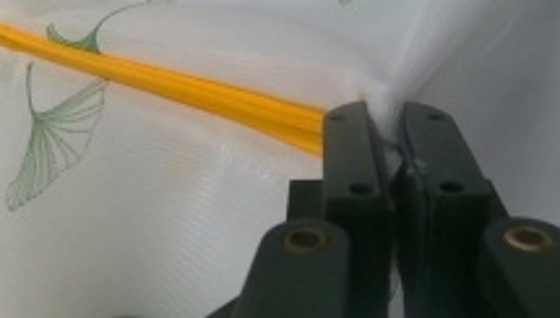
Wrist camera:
Of the surface at (24,282) and the surface at (3,102), the shallower in depth is the surface at (24,282).
Between the surface at (365,14) and the surface at (352,246), the distance is 6 in.
In this photo, of the surface at (27,48) and the surface at (157,53), the more distant one is the surface at (27,48).
Of the surface at (352,246) and the surface at (40,295), the camera is closer to the surface at (352,246).
The distance from the camera to the surface at (365,14) is 8 in.
